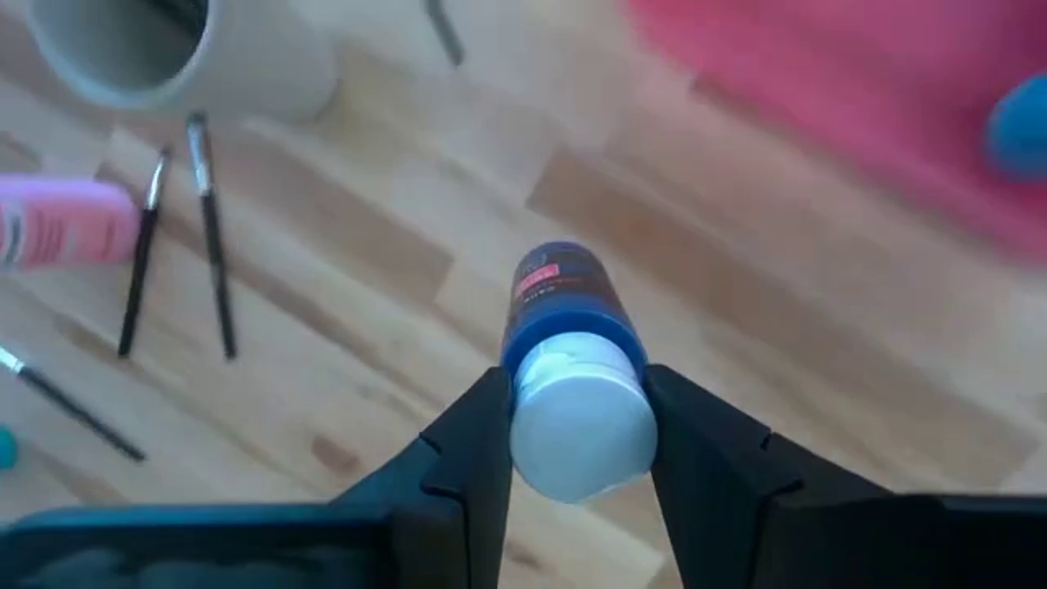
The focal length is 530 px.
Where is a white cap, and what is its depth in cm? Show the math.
Position in the image: (583, 439)
Edges: (543, 340), (605, 490)
Size in pixels = sqrt((605 - 543)^2 + (490 - 340)^2) = 162 px
Real size: about 3.1 cm
Distance from the camera = focal length * real size / size in pixels = 530 * 3.1 / 162 = 10.1 cm
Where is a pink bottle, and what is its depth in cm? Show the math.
Position in the image: (67, 218)
Edges: (69, 180), (69, 264)
Size in pixels = 264 - 180 = 84 px
Real size: about 4.7 cm
Distance from the camera = focal length * real size / size in pixels = 530 * 4.7 / 84 = 29.7 cm
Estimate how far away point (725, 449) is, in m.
0.068
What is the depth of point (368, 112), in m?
0.299
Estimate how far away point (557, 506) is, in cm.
31.4
